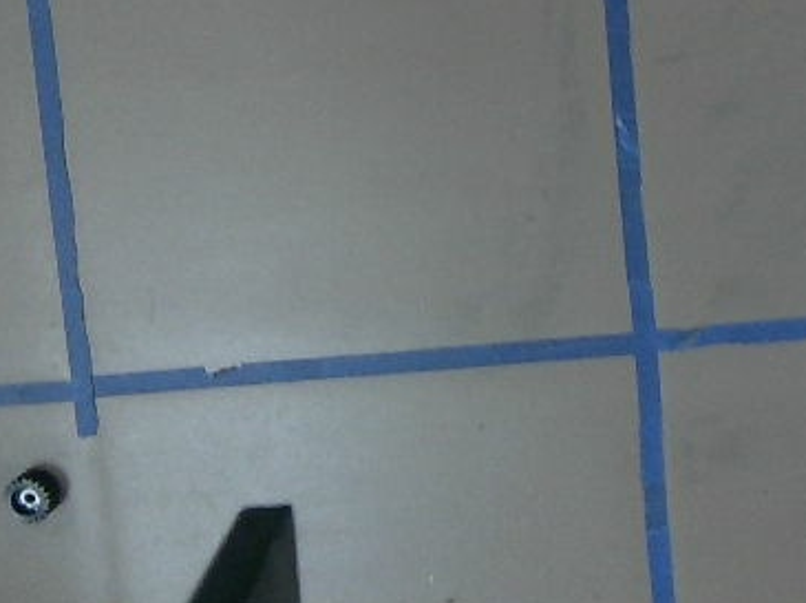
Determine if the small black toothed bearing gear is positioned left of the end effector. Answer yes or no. Yes.
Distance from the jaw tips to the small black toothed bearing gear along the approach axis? Approx. 27.4 cm.
